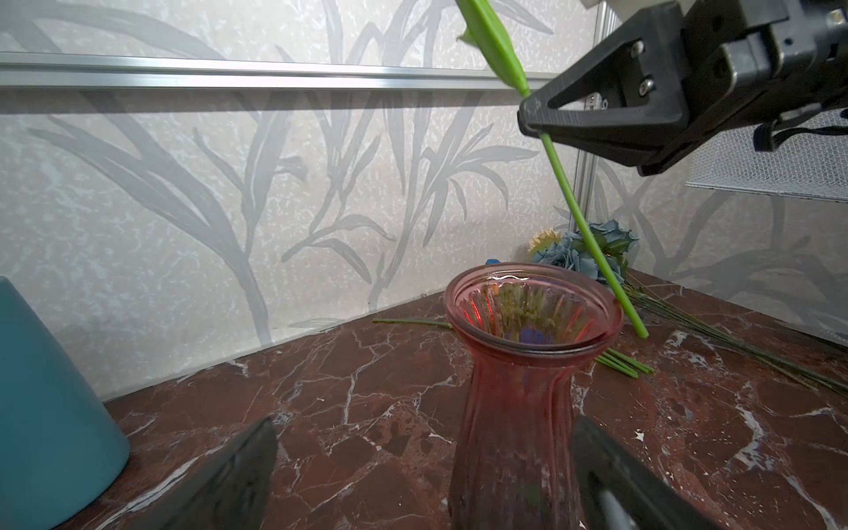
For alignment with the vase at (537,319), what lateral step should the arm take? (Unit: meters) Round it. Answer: About 0.08 meters to the right.
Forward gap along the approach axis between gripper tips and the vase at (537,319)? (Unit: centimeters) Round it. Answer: Something like 11 centimeters.
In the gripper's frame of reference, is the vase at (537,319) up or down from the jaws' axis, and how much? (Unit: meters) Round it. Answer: Shift 0.04 meters down.
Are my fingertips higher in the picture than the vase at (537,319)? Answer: No.
